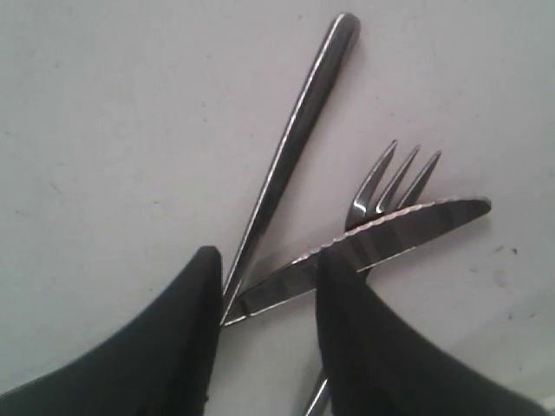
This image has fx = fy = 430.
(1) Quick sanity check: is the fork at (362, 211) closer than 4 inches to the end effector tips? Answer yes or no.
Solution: Yes
